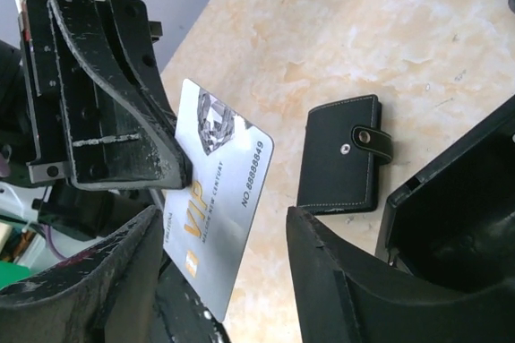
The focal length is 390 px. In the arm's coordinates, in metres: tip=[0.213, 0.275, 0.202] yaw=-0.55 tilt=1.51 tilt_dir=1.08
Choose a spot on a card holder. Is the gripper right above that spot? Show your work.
Card holder: at (335, 137)
Spot straight below the gripper: (226, 213)
Offset right in the image ≈ -0.027 m, ignoring height (the point only appears right of the landing spot because of the viewpoint)
Offset up in the image ≈ 0.149 m
Image right, in the arm's axes = (cos(yaw), sin(yaw)) = (cos(-0.55), sin(-0.55)) = (0.853, -0.523)
Image up, in the arm's axes = (-sin(yaw), cos(yaw)) = (0.523, 0.853)
Move = offset right · image right + offset up · image up = -0.027 · (0.853, -0.523) + 0.149 · (0.523, 0.853) = (0.055, 0.141) m
Goal = tip + move = (0.213, 0.275) + (0.055, 0.141) = (0.268, 0.416) m
Distance to move = √(0.055² + 0.141²) = 0.151 m
Lined up (within 0.02 m)? 0.151 ≥ 0.02, so no
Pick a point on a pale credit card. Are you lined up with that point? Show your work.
Pale credit card: at (209, 215)
Spot straight below the gripper: (226, 213)
Offset right in the image ≈ -0.006 m
Offset up in the image ≈ 0.000 m
Image right, in the arm's axes = (cos(yaw), sin(yaw)) = (cos(-0.55), sin(-0.55)) = (0.853, -0.523)
Image up, in the arm's axes = (-sin(yaw), cos(yaw)) = (0.523, 0.853)
Move = offset right · image right + offset up · image up = -0.006 · (0.853, -0.523) + 0.000 · (0.523, 0.853) = (-0.005, 0.003) m
Goal = tip + move = (0.213, 0.275) + (-0.005, 0.003) = (0.208, 0.278) m
Distance to move = √((-0.005)² + 0.003²) = 0.006 m
Lined up (within 0.02 m)? 0.006 < 0.02, so yes
